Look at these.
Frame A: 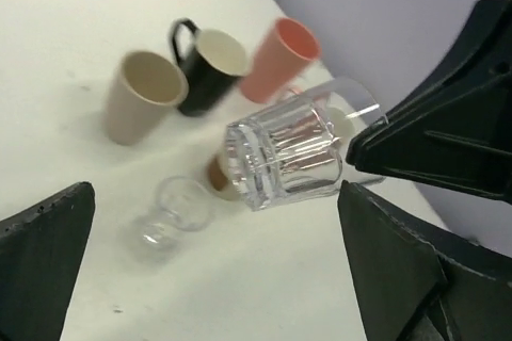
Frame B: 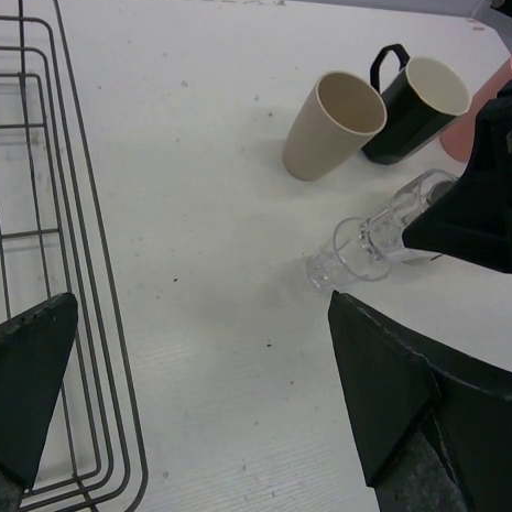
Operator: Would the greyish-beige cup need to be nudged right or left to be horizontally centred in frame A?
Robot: right
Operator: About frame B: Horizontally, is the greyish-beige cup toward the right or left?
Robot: right
